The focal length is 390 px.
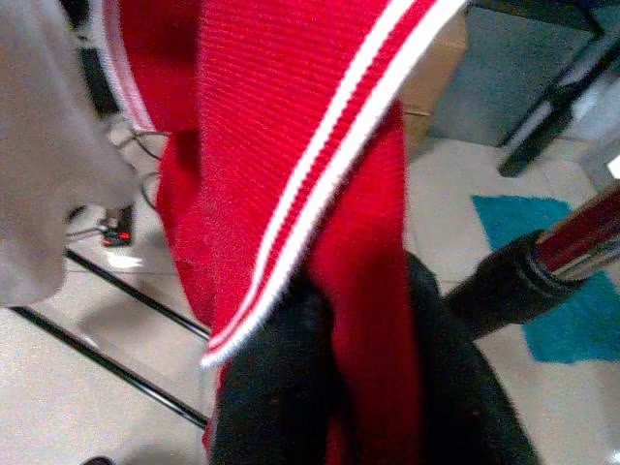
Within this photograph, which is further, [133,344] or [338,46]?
[133,344]

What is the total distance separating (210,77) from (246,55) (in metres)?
0.011

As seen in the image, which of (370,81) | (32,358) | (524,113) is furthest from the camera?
(524,113)

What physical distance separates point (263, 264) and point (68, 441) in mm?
766

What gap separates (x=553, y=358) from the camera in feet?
2.730

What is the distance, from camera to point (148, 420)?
2.180 ft

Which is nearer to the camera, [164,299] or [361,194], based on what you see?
[361,194]

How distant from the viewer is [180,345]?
0.726 meters

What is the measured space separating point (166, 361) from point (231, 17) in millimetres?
742

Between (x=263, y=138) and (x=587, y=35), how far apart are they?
3.414ft

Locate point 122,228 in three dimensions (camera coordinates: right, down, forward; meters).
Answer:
(-0.378, -0.002, 0.791)

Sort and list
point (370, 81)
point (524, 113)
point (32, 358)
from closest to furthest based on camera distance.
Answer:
1. point (370, 81)
2. point (32, 358)
3. point (524, 113)

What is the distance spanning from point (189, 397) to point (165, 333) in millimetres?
123

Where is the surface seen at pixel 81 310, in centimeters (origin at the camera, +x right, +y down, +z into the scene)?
(-42.1, 15.0, 72.4)

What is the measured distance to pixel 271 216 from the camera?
0.063 m

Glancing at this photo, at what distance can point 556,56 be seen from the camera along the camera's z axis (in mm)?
853

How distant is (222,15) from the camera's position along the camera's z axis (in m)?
0.068

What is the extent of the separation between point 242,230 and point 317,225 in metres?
0.016

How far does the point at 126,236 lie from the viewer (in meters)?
0.790

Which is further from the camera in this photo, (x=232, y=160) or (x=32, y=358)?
(x=32, y=358)

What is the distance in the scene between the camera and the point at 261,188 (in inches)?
2.54

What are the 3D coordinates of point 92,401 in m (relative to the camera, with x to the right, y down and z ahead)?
(-0.369, 0.292, 0.665)

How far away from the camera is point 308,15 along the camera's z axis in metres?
0.057
